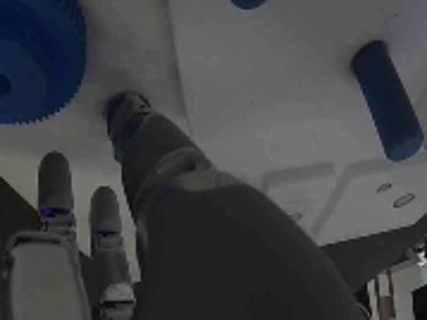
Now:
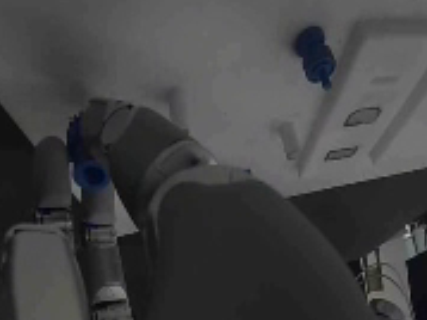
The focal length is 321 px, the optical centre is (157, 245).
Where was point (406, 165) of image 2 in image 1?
[352, 235]
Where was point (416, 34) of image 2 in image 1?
[311, 176]
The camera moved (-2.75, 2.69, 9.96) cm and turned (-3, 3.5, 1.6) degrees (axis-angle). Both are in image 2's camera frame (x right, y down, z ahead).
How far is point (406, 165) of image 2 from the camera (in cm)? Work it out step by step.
Same point in image 1: (352, 235)
Lens distortion: too large to triangulate
Depth ≈ 24.2 cm
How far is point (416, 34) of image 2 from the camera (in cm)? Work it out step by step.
Same point in image 1: (311, 176)
Lens distortion: too large to triangulate
Depth ≈ 10.8 cm
